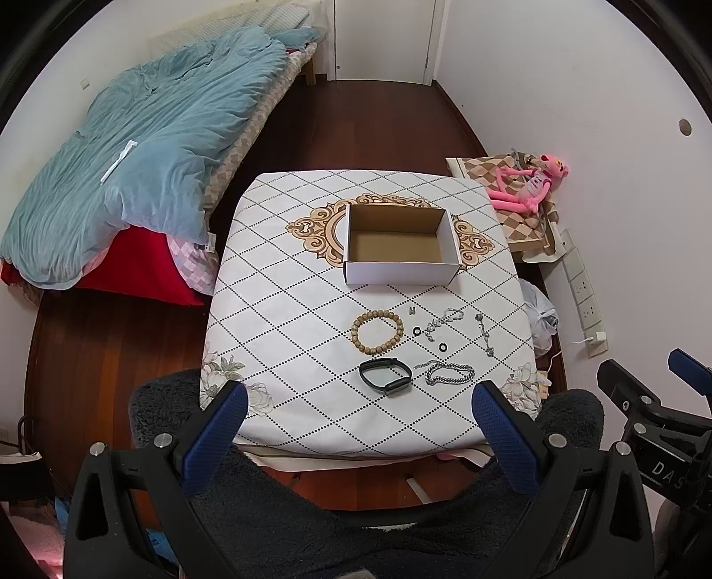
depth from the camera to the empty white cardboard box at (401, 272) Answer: That's 16 inches.
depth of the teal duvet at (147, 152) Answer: That's 16 inches.
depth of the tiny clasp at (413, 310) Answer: That's 17 inches.
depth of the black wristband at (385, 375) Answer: That's 15 inches.
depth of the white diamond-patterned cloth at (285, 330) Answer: That's 16 inches.
